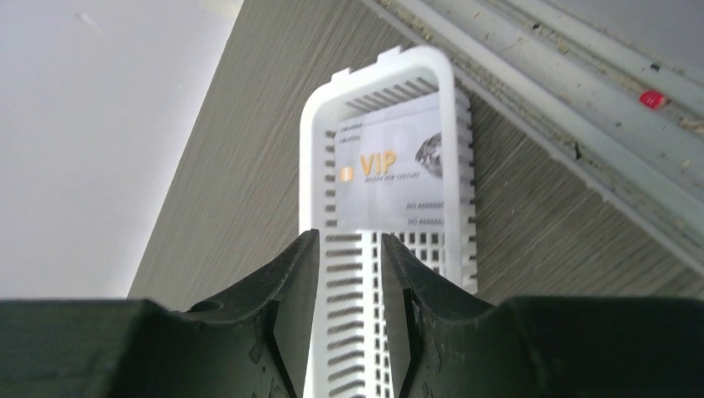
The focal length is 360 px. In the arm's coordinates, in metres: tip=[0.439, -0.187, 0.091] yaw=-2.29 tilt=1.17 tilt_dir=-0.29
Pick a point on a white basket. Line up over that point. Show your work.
White basket: pixel (409, 74)
Spot straight below the gripper: (436, 241)
Offset right in the image ≈ 0.008 m (as if seen from straight overhead; perspective puts the point's pixel left of the landing spot)
Offset up in the image ≈ 0.082 m
Image right, in the arm's axes = (cos(yaw), sin(yaw)) = (cos(-2.29), sin(-2.29)) = (-0.659, -0.752)
Image up, in the arm's axes = (-sin(yaw), cos(yaw)) = (0.752, -0.659)
Move = offset right × image right + offset up × image up = 0.008 × (-0.659, -0.752) + 0.082 × (0.752, -0.659) = (0.056, -0.060) m
New position = tip + move = (0.439, -0.187) + (0.056, -0.060) = (0.495, -0.247) m
Length of the move = √(0.056² + (-0.060)²) = 0.082 m
Already lined up (within 0.02 m)? 0.082 ≥ 0.02, so no
